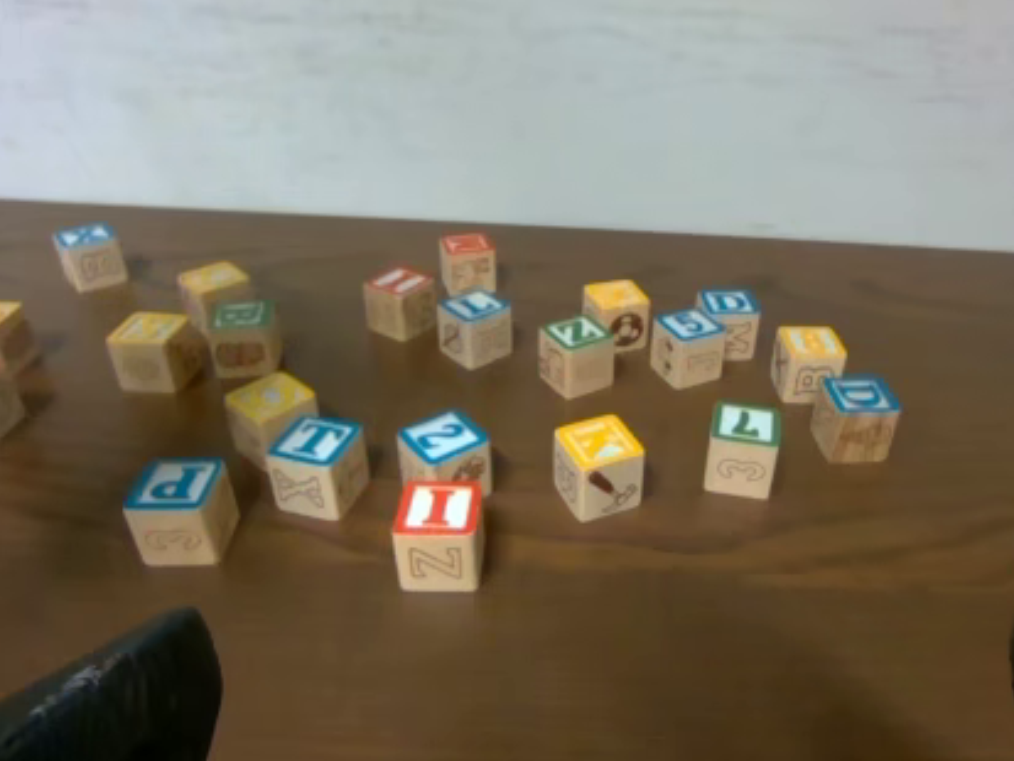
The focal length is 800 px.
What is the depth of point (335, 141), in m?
0.58
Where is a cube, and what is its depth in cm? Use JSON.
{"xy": [180, 509], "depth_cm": 29.3}
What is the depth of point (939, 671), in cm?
28.4
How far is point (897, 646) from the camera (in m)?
0.29
